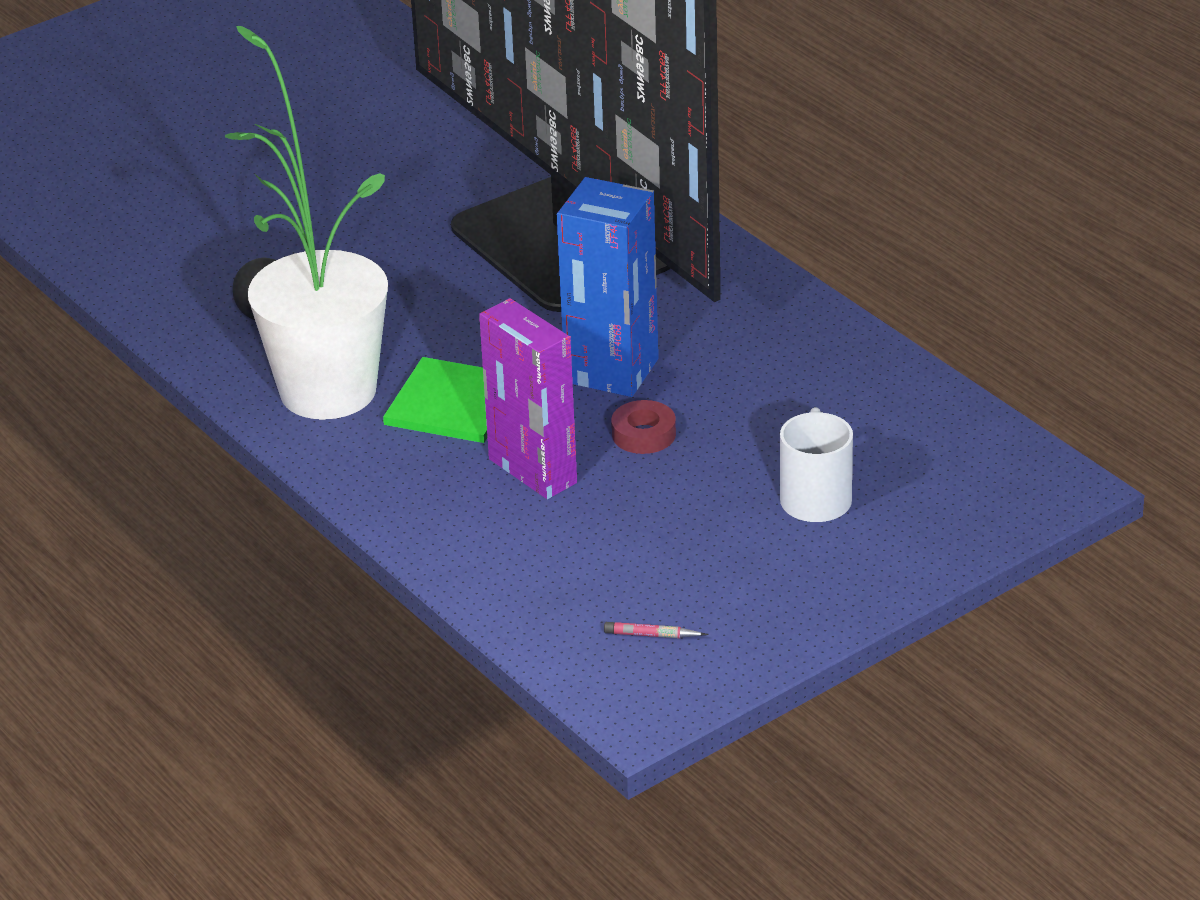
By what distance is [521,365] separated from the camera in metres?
3.189

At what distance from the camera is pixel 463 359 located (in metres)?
3.452

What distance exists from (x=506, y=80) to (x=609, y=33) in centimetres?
25.3

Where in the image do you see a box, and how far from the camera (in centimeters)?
[528,397], 320.5 centimeters

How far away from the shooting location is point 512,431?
128.17 inches

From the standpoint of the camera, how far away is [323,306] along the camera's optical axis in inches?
130.53

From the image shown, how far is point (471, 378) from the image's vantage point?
3.408 metres

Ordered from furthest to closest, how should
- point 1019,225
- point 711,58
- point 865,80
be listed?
point 865,80 → point 1019,225 → point 711,58

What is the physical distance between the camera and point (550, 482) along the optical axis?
10.667 ft

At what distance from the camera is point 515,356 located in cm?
319.1

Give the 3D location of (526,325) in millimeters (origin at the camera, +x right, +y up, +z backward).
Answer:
(-70, 118, -3190)

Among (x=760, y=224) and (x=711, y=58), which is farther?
(x=760, y=224)

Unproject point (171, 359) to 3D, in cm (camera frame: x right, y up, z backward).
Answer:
(-44.2, 9.3, -346.9)

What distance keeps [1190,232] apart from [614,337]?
178.1 centimetres

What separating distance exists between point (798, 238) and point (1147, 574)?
0.892 m

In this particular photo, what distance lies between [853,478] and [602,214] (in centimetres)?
35.5

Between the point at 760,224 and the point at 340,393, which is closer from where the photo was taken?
the point at 340,393

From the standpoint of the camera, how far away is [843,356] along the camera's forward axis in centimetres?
343.4
